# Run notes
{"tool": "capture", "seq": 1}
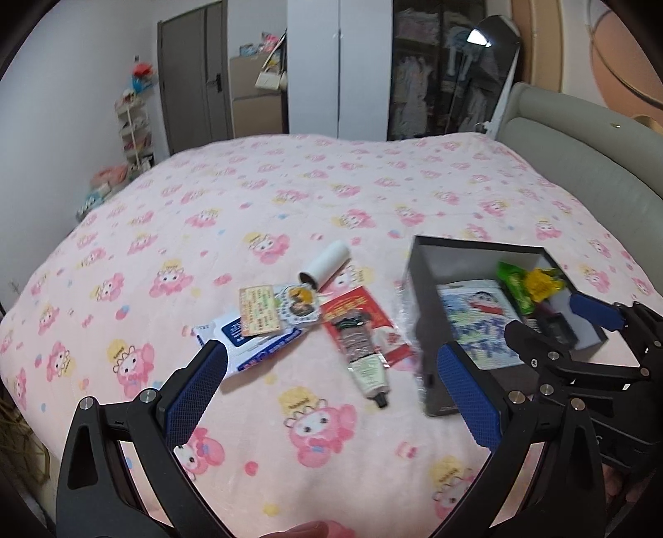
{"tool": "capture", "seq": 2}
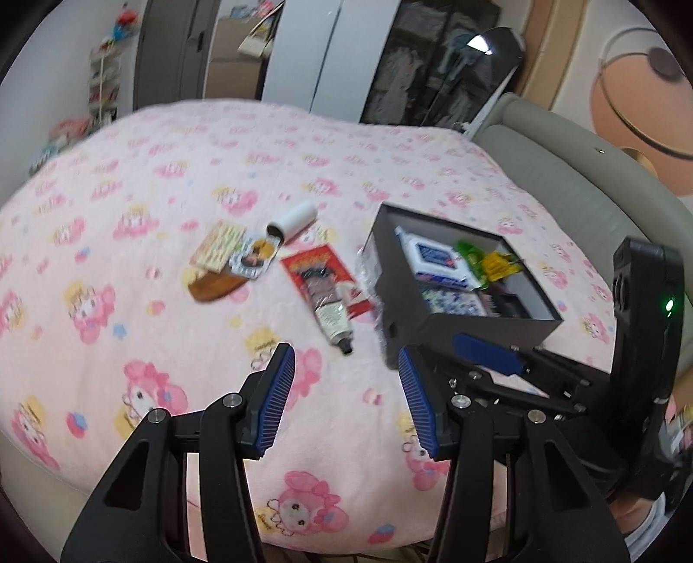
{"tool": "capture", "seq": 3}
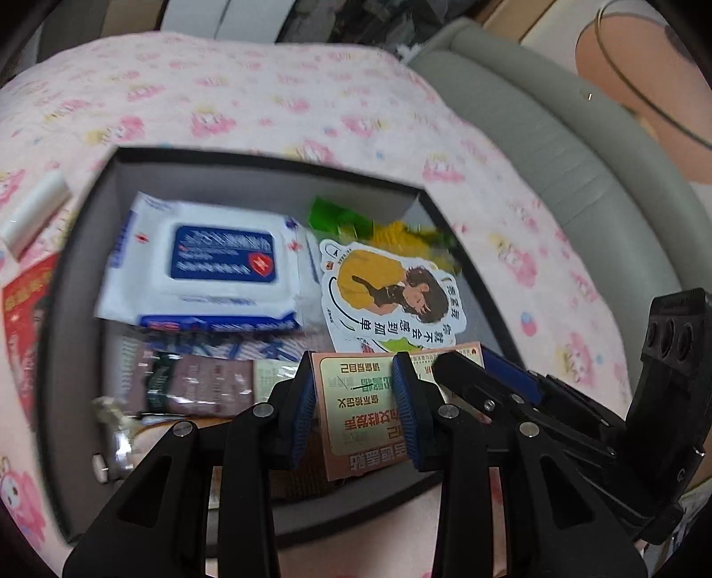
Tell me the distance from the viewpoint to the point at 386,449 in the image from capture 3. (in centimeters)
10.3

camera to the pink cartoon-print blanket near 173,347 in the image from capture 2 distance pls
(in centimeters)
24.9

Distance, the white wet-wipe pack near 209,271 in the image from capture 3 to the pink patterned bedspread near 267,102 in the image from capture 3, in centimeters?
45.3

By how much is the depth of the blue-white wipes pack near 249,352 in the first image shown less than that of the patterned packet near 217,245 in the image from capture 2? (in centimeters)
8.0

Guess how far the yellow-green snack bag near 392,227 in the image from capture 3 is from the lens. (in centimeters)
22.4

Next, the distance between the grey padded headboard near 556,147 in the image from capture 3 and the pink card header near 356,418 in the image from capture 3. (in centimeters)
80.7

